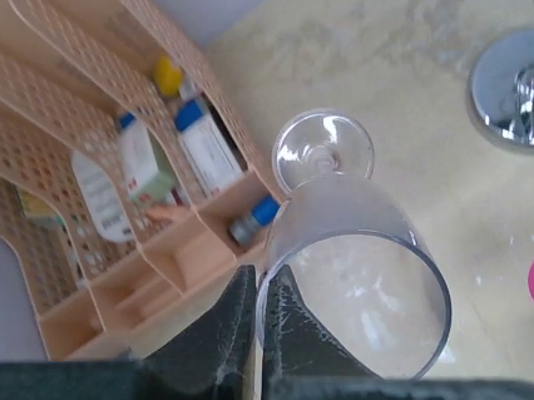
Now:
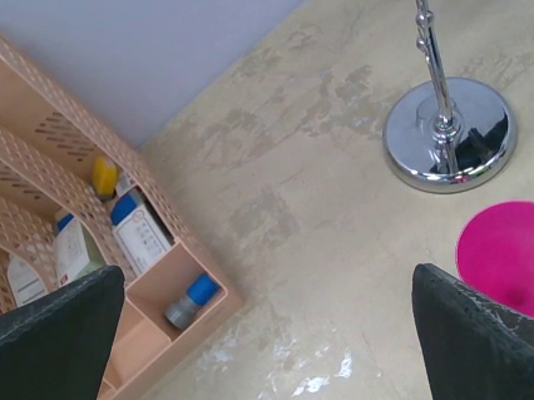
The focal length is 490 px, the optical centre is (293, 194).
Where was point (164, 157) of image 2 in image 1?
[230, 62]
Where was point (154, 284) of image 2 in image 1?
[223, 203]
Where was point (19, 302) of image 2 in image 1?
[85, 194]
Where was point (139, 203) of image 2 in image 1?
[205, 112]
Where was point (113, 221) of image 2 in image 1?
[177, 127]
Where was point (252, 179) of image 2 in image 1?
[323, 102]
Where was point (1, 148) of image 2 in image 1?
[76, 52]
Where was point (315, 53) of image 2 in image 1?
out of view
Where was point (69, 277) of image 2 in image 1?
[138, 183]
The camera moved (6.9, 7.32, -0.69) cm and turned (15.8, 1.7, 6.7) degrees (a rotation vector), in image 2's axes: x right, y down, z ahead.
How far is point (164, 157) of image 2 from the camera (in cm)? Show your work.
Match in image 1: (230, 62)
Lens distortion: small
Corrected for the turn = (230, 62) rotated by (-15.8, -1.7, -6.7) degrees = (211, 208)
Shift in y = 208 − 157 = 51 px
Pixels from centre = 208 − 194 = 14 px
Depth = (focal length × move down − pixels from centre × move ahead) / shift = (490 × 7.32 − 14 × (-0.69)) / 51 = (3586.8 − (-9.66)) / 51 = 3596.46 / 51 = 70.5 cm
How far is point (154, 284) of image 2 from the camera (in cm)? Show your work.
Match in image 1: (223, 203)
Lens distortion: small
Corrected for the turn = (223, 203) rotated by (-15.8, -1.7, -6.7) degrees = (214, 352)
Shift in y = 352 − 284 = 68 px
Pixels from centre = 352 − 194 = 158 px
Depth = (focal length × move down − pixels from centre × move ahead) / shift = (490 × 7.32 − 158 × (-0.69)) / 68 = (3586.8 − (-109.02)) / 68 = 3695.82 / 68 = 54.4 cm
